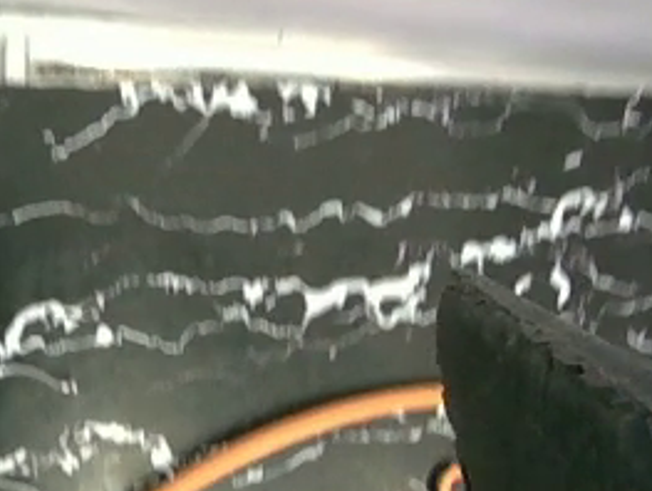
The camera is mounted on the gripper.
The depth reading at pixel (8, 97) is 39.9 centimeters.
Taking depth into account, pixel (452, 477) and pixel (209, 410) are 11.3 centimeters apart.
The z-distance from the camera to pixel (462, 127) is 48.0 centimeters.
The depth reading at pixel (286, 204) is 44.2 centimeters.
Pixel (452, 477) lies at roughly 45.2 centimeters from the camera.
